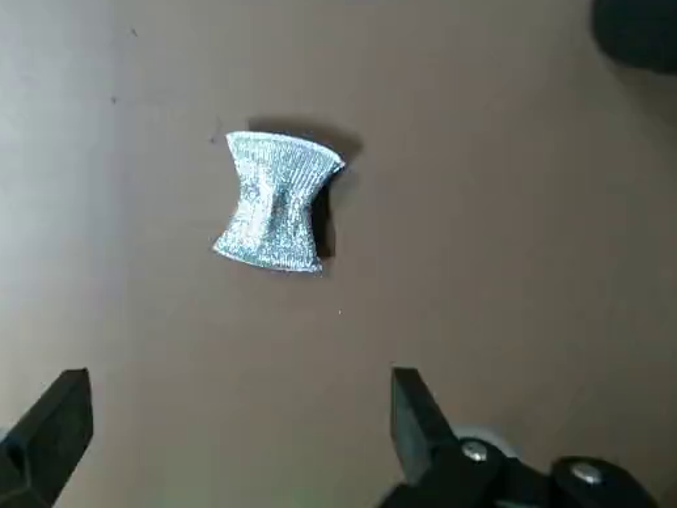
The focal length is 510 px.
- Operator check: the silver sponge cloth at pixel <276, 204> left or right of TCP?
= right
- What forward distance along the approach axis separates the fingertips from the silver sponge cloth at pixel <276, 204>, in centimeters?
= 26.3
